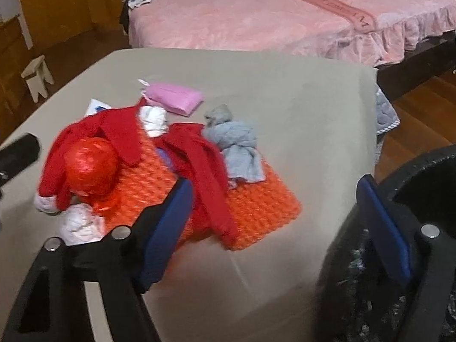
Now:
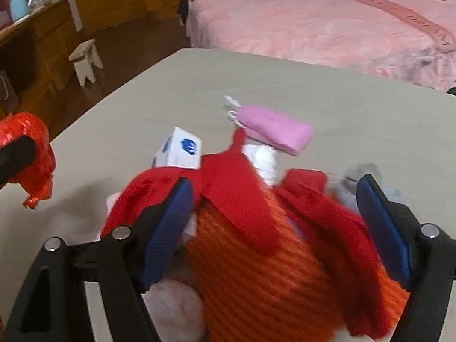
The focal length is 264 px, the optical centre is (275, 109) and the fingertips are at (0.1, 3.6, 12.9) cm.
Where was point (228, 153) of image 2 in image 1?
[123, 109]
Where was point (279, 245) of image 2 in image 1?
[142, 158]
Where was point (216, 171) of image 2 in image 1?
[107, 114]
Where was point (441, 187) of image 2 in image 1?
[314, 130]
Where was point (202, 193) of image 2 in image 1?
[98, 128]
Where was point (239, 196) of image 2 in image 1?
[119, 128]
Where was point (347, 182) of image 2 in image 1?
[207, 120]
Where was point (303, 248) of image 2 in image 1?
[160, 163]
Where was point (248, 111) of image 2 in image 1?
[154, 88]
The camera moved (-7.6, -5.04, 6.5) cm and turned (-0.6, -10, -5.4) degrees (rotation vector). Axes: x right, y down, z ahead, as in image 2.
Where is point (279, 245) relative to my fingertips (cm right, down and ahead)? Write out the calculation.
Same point in image 1: (142, 158)
Lens distortion: too large to triangulate
Estimated depth ≈ 13.8 cm
Right of the camera ≈ 0.2 cm
Down from the camera ≈ 7.8 cm
Offset = (right, down, depth) - fingertips = (0.2, 7.8, 13.8) - (0.1, 3.6, 12.9) = (0.1, 4.2, 0.9) cm
Between the fingers? no
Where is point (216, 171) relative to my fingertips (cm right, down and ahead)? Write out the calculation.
Same point in image 1: (107, 114)
Lens distortion: large, but it has little effect on this depth
Without the rotation = (107, 114) rotated by (0.6, 10, 5.4) degrees = (166, 99)
Parallax in y = 99 - 171 = -72 px
Pixels from centre = 99 - 109 = -10 px
Depth = (focal length · move down - pixels from centre · move ahead) / parallax = (264 · (-5.04) - (-10) · 6.5) / (-72) = (-1330.56 - (-65)) / (-72) = -1265.56 / (-72) = 17.6 cm
Right of the camera ≈ -4.0 cm
Down from the camera ≈ 4.3 cm
Offset = (right, down, depth) - fingertips = (-4.0, 4.3, 17.6) - (0.1, 3.6, 12.9) = (-4.1, 0.7, 4.7) cm
Between the fingers? no
